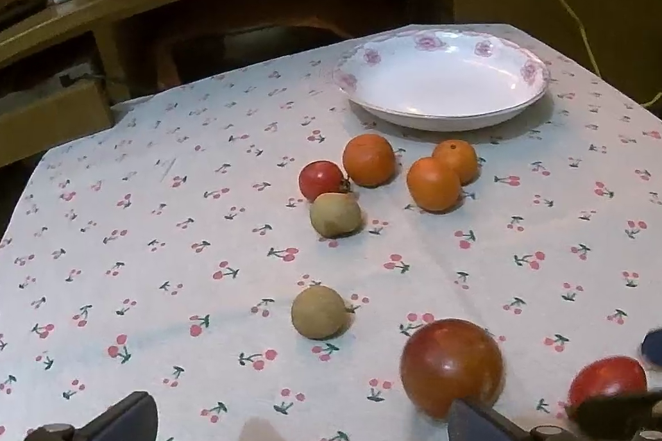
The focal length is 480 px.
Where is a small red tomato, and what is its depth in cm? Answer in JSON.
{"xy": [322, 180], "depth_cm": 28.7}
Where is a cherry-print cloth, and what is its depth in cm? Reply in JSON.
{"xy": [185, 254], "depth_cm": 28.9}
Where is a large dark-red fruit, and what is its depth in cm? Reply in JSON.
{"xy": [450, 367], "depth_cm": 16.9}
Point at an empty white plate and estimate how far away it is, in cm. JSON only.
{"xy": [444, 82], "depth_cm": 37.7}
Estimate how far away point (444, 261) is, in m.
0.25
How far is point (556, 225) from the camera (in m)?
0.25
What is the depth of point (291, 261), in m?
0.27
